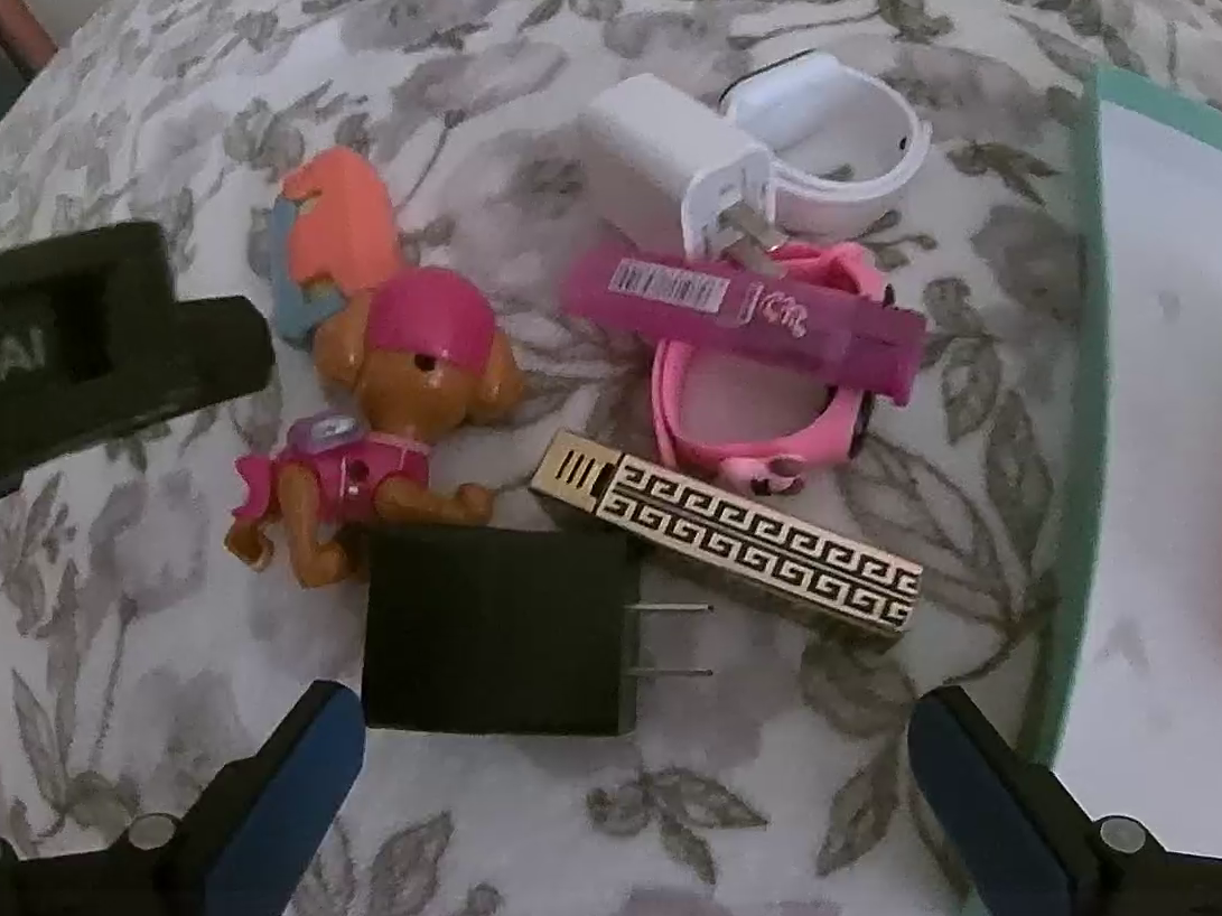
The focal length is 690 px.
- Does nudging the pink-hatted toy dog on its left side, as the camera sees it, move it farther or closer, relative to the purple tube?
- Closer
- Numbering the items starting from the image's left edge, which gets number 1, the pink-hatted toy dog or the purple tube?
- The pink-hatted toy dog
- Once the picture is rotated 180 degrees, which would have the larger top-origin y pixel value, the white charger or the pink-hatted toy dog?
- The white charger
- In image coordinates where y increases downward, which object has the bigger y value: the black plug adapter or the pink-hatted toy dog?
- The black plug adapter
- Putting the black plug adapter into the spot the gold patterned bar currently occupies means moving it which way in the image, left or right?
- Right
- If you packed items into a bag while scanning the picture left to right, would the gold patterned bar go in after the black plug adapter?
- Yes
